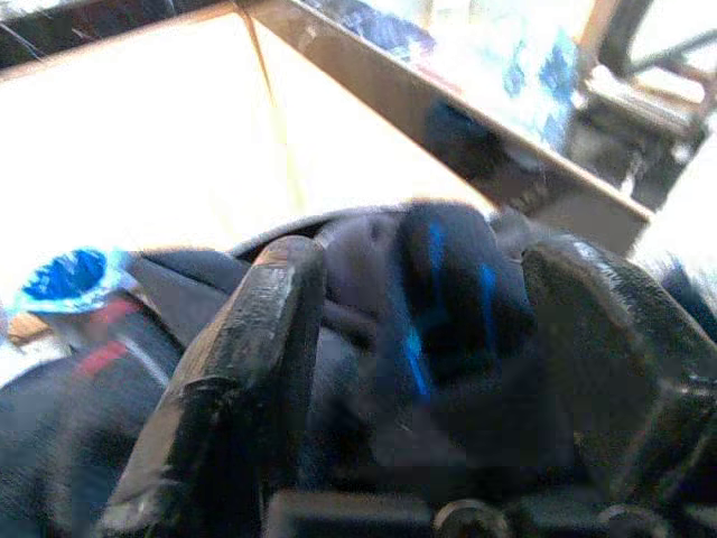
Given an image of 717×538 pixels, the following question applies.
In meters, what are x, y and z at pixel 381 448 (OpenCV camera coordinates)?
(0.005, 0.044, 0.108)

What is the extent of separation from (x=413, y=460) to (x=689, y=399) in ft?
0.206

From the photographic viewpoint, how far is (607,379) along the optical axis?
0.070 meters

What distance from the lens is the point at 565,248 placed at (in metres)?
0.083

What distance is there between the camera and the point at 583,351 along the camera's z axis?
78 millimetres

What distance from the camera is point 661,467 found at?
0.205 ft

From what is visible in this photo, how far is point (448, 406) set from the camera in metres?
0.106

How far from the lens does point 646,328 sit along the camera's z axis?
6.4 cm

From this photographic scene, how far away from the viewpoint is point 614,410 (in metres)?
0.070

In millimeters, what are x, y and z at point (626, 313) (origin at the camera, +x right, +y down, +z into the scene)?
(39, 7, 66)

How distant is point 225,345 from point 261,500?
0.071ft

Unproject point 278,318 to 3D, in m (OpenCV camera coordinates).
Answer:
(-0.012, 0.008, 0.065)

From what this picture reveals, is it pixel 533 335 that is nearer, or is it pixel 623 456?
pixel 623 456

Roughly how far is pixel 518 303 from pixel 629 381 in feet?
0.135

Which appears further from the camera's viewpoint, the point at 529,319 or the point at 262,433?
the point at 529,319

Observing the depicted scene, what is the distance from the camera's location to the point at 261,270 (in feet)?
0.248

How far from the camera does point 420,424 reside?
0.107 m

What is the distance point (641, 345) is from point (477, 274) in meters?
0.049
